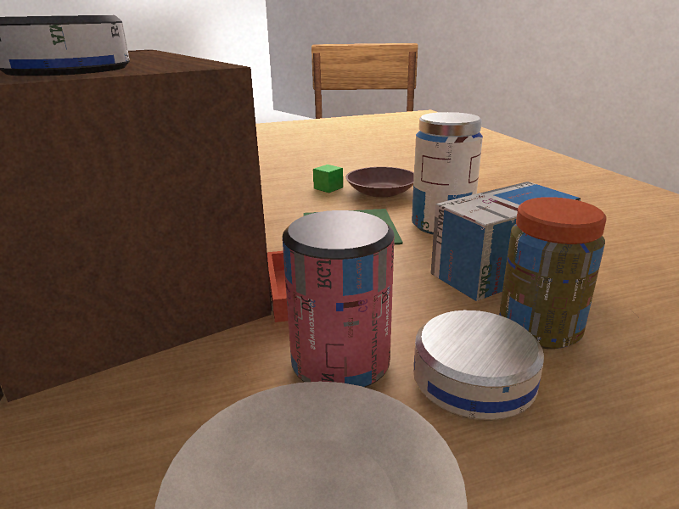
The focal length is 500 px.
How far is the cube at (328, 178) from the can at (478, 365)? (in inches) 18.1 inches.
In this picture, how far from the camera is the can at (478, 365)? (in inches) 12.5 inches.
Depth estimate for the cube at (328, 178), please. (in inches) 28.6 inches.
